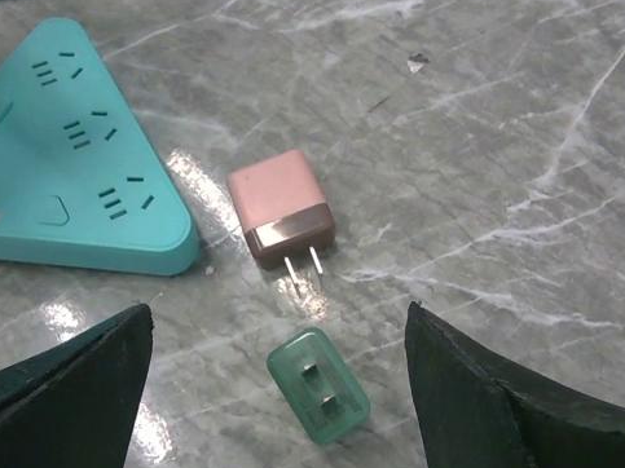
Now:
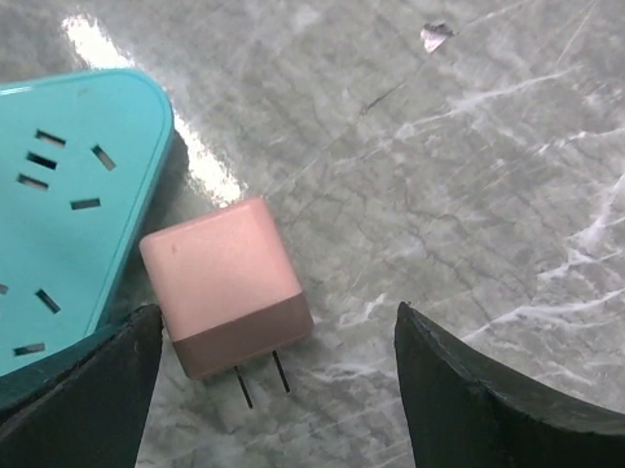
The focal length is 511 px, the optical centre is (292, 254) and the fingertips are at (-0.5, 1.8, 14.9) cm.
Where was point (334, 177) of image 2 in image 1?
[352, 151]
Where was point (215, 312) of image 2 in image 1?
[271, 216]
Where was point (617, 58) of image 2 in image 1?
[551, 66]
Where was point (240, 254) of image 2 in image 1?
[287, 180]
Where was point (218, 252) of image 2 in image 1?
[274, 179]
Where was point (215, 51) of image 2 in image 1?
[275, 83]
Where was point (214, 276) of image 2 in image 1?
[271, 194]
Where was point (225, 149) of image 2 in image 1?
[281, 138]
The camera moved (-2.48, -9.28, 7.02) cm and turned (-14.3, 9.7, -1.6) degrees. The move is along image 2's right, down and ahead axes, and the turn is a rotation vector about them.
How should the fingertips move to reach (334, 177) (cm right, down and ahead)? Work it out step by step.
In image 1: (352, 151)
Lens distortion: small
Corrected for the turn = (352, 151) rotated by (14.3, -9.7, 1.6) degrees = (271, 10)
Parallax in y = 10 − 177 = -167 px
Pixels from centre = 10 − 254 = -244 px
Depth = (focal length × move down − pixels from centre × move ahead) / parallax = (511 × (-9.28) − (-244) × 7.02) / (-167) = (-4742.08 − (-1712.88)) / (-167) = -3029.2 / (-167) = 18.1 cm
Right of the camera = (x − centre x) × depth / focal length = (334 − 292) × 18.1 / 511 = 1.5 cm
Down from the camera = (y − centre y) × depth / focal length = (177 − 254) × 18.1 / 511 = -2.7 cm
Offset = (right, down, depth) − fingertips = (1.5, -2.7, 18.1) − (-0.5, 1.8, 14.9) = (2.0, -4.5, 3.2) cm
Would closing now pinch that exact spot? no
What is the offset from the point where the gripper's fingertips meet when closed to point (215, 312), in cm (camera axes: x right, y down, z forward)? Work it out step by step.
In image 1: (271, 216)
Lens distortion: small
Corrected for the turn = (271, 216) rotated by (14.3, -9.7, 1.6) degrees = (182, 78)
Parallax in y = 78 − 312 = -234 px
Pixels from centre = 78 − 254 = -176 px
Depth = (focal length × move down − pixels from centre × move ahead) / parallax = (511 × (-9.28) − (-176) × 7.02) / (-234) = (-4742.08 − (-1235.52)) / (-234) = -3506.56 / (-234) = 15.0 cm
Right of the camera = (x − centre x) × depth / focal length = (215 − 292) × 15.0 / 511 = -2.3 cm
Down from the camera = (y − centre y) × depth / focal length = (312 − 254) × 15.0 / 511 = 1.7 cm
Offset = (right, down, depth) − fingertips = (-2.3, 1.7, 15.0) − (-0.5, 1.8, 14.9) = (-1.8, -0.1, 0.1) cm
Would closing now pinch that exact spot? yes
